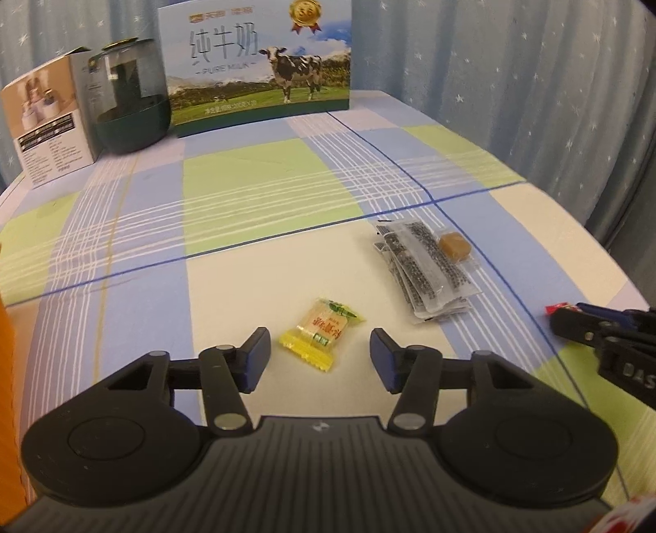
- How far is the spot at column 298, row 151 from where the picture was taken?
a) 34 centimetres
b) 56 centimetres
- a)
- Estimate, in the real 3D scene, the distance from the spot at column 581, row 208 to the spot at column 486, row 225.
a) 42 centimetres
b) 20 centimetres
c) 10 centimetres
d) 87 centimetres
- d)
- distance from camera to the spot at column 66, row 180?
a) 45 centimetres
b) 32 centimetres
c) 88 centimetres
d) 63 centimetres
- b)
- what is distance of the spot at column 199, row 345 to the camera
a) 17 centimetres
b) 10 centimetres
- a)
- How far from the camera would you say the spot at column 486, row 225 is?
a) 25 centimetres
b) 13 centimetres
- a)
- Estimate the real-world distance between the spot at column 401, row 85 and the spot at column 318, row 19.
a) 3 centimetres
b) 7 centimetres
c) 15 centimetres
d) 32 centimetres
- d)
